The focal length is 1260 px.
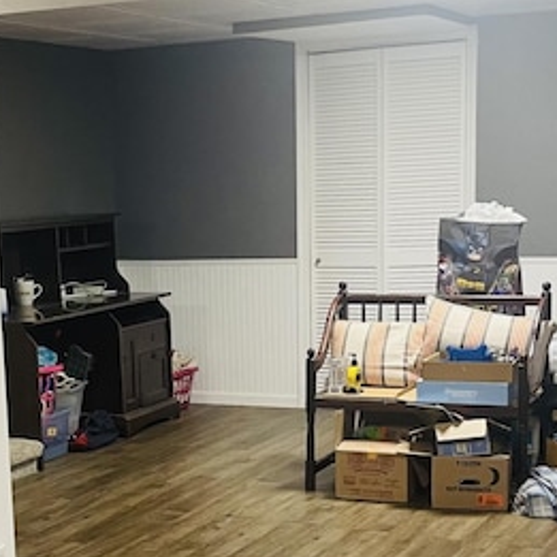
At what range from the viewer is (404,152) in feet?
26.5

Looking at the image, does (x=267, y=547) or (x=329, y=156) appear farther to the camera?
(x=329, y=156)

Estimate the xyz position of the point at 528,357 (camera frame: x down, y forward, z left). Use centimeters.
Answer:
(35, 568, -109)

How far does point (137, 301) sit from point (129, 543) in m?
2.67

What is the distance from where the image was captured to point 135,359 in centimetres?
759

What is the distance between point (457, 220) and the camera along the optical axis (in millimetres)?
6773

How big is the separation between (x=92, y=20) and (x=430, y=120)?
7.34 feet

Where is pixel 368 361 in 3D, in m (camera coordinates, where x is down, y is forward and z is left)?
(0.40, 6.10, -0.42)

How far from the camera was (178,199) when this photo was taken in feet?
27.9

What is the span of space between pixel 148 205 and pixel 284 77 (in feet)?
4.12

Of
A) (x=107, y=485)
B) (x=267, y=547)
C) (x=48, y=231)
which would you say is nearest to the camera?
(x=267, y=547)

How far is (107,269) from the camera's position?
27.1 ft

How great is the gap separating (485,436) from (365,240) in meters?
2.76

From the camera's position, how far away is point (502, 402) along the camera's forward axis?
565cm

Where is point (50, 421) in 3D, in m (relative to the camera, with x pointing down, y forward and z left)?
(0.78, 6.77, 1.24)

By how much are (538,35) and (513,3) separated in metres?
0.63

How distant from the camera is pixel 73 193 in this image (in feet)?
26.7

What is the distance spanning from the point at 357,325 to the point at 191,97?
9.06 feet

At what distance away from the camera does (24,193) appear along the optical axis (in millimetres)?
7636

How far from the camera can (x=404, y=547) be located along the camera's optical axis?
5152 millimetres

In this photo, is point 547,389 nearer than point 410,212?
Yes

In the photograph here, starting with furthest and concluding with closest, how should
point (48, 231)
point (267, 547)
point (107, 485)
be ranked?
1. point (48, 231)
2. point (107, 485)
3. point (267, 547)
